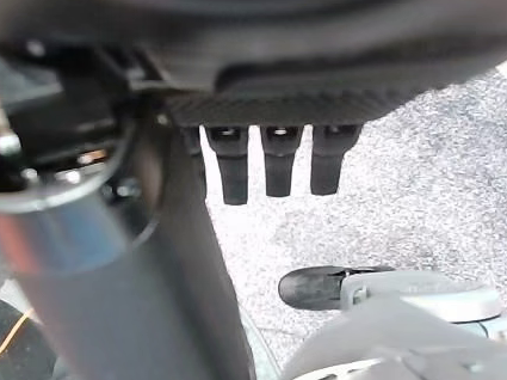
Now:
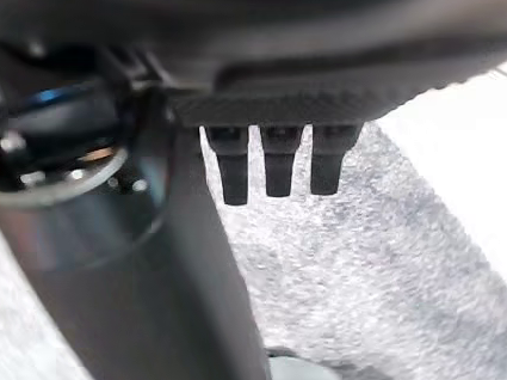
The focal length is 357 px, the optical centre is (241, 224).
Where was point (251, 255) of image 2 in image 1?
[352, 191]
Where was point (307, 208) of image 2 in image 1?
[402, 143]
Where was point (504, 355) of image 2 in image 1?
out of view
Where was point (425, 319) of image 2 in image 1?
out of view
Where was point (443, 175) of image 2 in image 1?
out of view
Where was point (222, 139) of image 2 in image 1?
on the gripper
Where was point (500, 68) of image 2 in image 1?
out of view
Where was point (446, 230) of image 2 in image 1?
out of view
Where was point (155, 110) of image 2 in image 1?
on the gripper
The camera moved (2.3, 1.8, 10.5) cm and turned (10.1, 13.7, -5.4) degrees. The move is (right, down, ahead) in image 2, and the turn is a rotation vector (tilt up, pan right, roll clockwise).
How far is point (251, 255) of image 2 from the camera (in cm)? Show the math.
In image 1: (352, 191)
Lens distortion: small
With the camera's turn undone = (352, 191) rotated by (-10.1, -13.7, 5.4) degrees = (263, 261)
Disparity in x = 263 - 251 = 12 px
Pixels from centre = 263 - 241 = 22 px
Depth = (focal length * move right - pixels from centre * move ahead) / disparity = (357 * 2.3 - 22 * 10.5) / 12 = (821.1 - 231) / 12 = 590.1 / 12 = 49.2 cm
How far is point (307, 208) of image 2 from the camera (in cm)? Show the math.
In image 1: (402, 143)
Lens distortion: small
With the camera's turn undone = (402, 143) rotated by (-10.1, -13.7, 5.4) degrees = (309, 221)
Disparity in y = 221 - 208 = 13 px
Pixels from centre = 221 - 224 = -3 px
Depth = (focal length * move down - pixels from centre * move ahead) / disparity = (357 * 1.8 - (-3) * 10.5) / 13 = (642.6 - (-31.5)) / 13 = 674.1 / 13 = 51.9 cm
